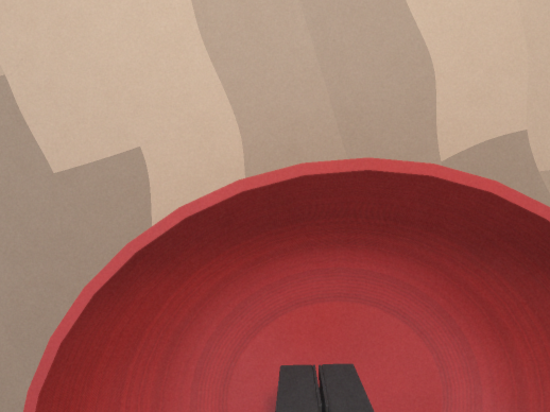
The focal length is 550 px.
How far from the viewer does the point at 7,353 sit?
19.8 centimetres

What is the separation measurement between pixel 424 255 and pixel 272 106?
70 millimetres

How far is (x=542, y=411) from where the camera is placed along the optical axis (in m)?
0.181

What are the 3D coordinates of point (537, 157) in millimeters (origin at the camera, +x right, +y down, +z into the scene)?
(90, -17, 189)

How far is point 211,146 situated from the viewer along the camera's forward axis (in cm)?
18.7

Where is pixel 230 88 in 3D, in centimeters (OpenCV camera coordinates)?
(-1.5, -3.9, 18.5)

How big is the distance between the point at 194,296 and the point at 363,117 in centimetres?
8.2

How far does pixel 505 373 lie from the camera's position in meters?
0.187

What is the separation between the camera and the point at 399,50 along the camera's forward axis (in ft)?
0.602

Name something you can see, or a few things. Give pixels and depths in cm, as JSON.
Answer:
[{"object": "bowl", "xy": [338, 280], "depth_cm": 18.9}]

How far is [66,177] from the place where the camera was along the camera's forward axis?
18.9 centimetres

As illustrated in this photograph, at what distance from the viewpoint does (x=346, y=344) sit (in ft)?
0.636

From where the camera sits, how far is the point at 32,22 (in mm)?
181

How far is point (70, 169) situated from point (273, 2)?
88mm

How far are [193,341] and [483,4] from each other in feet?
0.485
